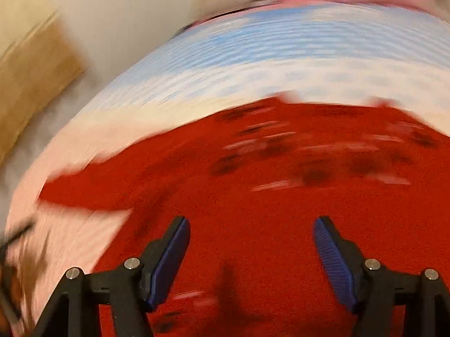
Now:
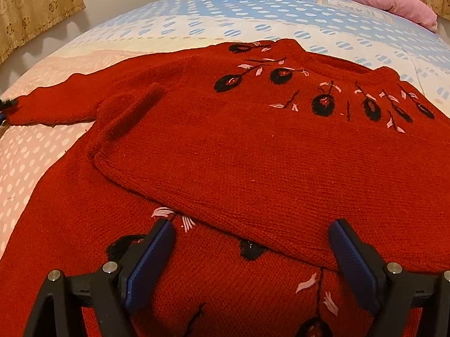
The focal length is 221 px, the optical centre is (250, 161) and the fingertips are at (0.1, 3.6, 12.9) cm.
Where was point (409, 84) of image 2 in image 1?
[410, 111]
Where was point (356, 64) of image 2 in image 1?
[351, 106]
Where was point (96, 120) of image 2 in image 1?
[129, 210]
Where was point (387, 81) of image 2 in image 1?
[386, 117]
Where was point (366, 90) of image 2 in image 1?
[364, 138]
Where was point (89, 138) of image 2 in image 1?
[128, 233]
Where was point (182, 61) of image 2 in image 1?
[192, 138]
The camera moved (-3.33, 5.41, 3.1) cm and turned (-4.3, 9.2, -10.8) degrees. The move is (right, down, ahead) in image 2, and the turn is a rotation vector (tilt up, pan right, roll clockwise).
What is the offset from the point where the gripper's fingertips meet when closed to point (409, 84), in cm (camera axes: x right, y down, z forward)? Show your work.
In image 1: (410, 111)
Lens distortion: too large to triangulate
Depth by eye ~ 21.8 cm
Right of the camera ~ 20.7 cm
Down from the camera ~ -10.1 cm
Offset = (right, down, depth) - fingertips = (20.7, -10.1, 21.8) - (0.1, 3.6, 12.9) = (20.6, -13.7, 8.9) cm
Between the fingers? no
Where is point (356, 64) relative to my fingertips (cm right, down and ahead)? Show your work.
In image 1: (351, 106)
Lens distortion: too large to triangulate
Depth by eye ~ 23.5 cm
Right of the camera ~ 13.3 cm
Down from the camera ~ -12.3 cm
Offset = (right, down, depth) - fingertips = (13.3, -12.3, 23.5) - (0.1, 3.6, 12.9) = (13.2, -15.9, 10.6) cm
Between the fingers? no
